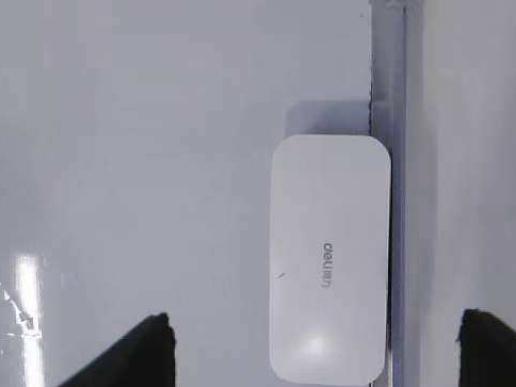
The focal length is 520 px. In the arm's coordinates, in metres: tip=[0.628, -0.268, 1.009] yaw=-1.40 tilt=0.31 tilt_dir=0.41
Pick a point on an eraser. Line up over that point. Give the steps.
Eraser: at (329, 261)
Where the gripper would land: (330, 252)
Offset right in the image ≈ 0.000 m
Offset up in the image ≈ -0.005 m
Image right, in the arm's axes = (cos(yaw), sin(yaw)) = (cos(-1.40), sin(-1.40)) = (0.170, -0.985)
Image up, in the arm's axes = (-sin(yaw), cos(yaw)) = (0.985, 0.170)
Move = offset right × image right + offset up × image up = 0.000 × (0.170, -0.985) + (-0.005) × (0.985, 0.170) = (-0.005, -0.001) m
New position = tip + move = (0.628, -0.268) + (-0.005, -0.001) = (0.623, -0.269) m
Distance to move = √((-0.005)² + (-0.001)²) = 0.005 m
Already lined up (within 0.02 m)? 0.005 < 0.02, so yes
